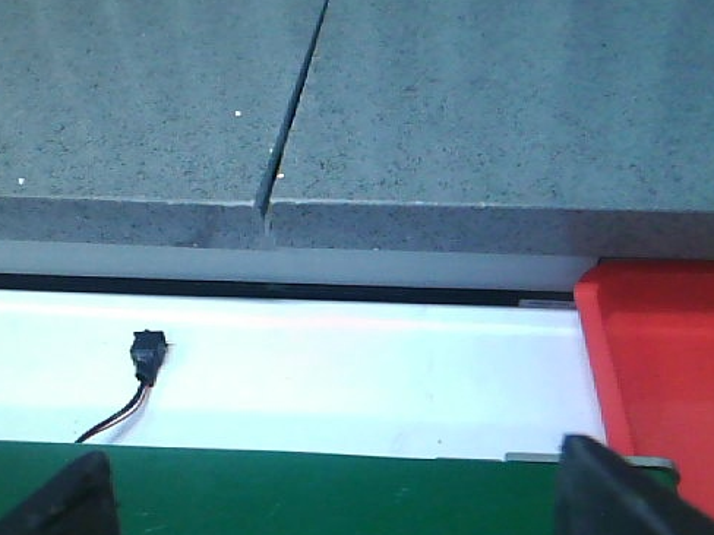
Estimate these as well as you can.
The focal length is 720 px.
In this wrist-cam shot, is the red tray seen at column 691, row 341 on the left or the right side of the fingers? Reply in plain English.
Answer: Pretty sure it's right.
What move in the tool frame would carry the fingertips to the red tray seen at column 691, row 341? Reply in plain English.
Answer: It's 23.5 cm right, 12.2 cm down and 34.5 cm forward.
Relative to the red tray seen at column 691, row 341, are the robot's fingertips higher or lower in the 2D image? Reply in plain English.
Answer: In the 2D image, the robot's fingertips appear lower than the red tray seen at column 691, row 341.
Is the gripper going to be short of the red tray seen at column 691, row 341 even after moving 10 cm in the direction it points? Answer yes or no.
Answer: yes
